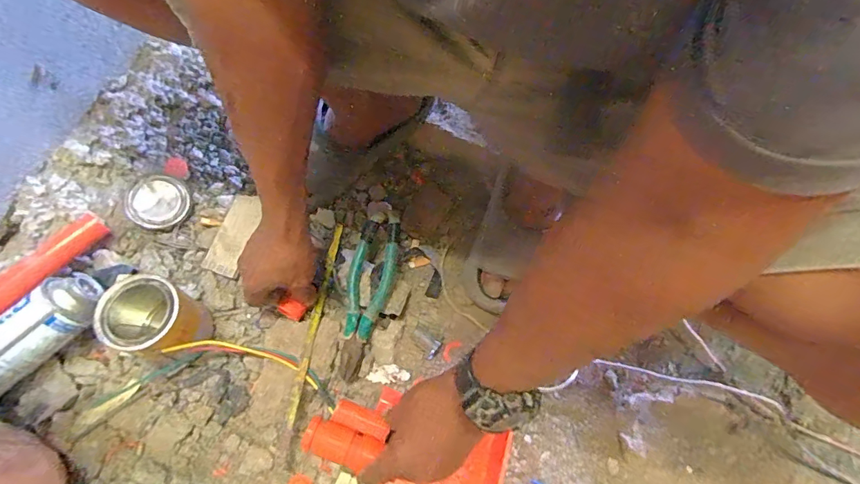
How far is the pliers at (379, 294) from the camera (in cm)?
55.7
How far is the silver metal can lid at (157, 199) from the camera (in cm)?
59.0
